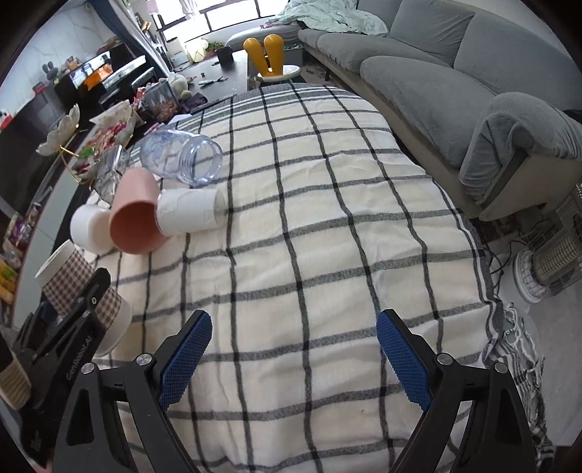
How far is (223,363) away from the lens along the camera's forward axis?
159 millimetres

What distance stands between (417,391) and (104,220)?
34.0 cm

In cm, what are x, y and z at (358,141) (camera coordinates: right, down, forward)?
(8.6, -12.4, 26.5)

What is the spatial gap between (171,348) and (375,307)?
0.483ft

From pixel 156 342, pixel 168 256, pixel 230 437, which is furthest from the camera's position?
pixel 168 256

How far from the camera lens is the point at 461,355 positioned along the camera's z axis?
0.127 m

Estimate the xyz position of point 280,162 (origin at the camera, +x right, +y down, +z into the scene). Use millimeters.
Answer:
(-12, -90, 265)

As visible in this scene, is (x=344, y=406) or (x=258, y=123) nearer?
(x=344, y=406)

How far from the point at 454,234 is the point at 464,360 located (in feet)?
0.393

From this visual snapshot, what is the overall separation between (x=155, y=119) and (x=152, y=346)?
799 millimetres

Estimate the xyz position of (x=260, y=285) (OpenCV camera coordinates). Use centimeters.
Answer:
(-2.7, 4.2, 19.0)

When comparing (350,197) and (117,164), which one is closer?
(350,197)

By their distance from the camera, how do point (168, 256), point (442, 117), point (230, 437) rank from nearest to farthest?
point (230, 437), point (168, 256), point (442, 117)

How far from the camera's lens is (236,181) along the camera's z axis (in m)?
0.262

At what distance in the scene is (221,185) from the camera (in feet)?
0.862

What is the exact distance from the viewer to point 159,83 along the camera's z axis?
21.43 inches

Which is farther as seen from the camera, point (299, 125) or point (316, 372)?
point (299, 125)

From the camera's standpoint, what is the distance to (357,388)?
134 millimetres

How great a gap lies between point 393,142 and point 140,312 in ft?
1.200

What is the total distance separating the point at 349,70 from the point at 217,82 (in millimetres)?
620

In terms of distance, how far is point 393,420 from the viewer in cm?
11.4

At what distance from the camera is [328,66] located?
124.1 centimetres

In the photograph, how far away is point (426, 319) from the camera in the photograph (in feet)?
0.490
